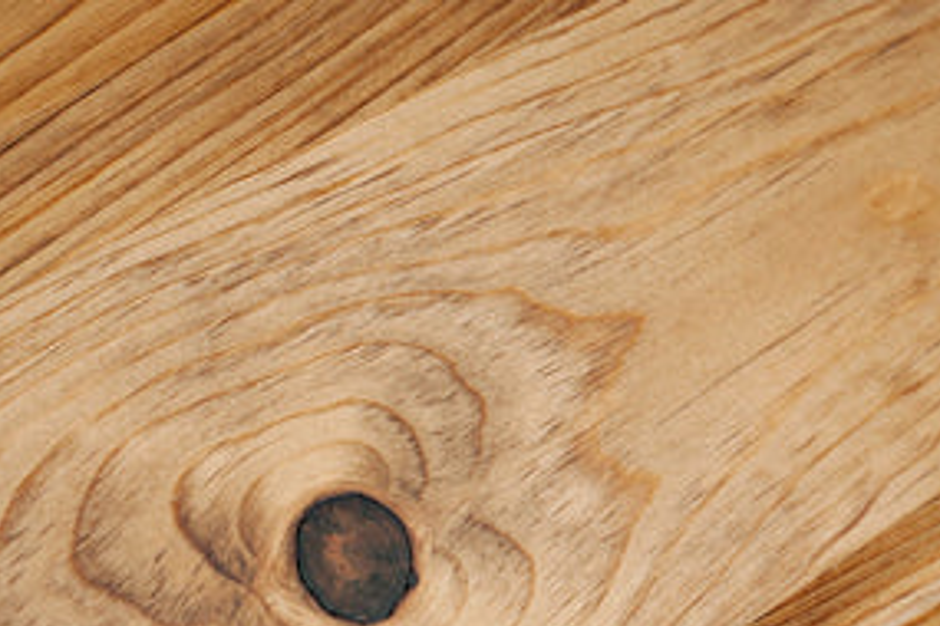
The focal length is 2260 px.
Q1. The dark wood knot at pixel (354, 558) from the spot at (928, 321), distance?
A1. About 4 inches

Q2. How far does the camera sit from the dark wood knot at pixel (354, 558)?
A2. About 13 inches

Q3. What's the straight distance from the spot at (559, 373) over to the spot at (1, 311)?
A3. About 3 inches

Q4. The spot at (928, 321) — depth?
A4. About 14 inches

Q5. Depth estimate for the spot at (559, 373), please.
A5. About 14 inches

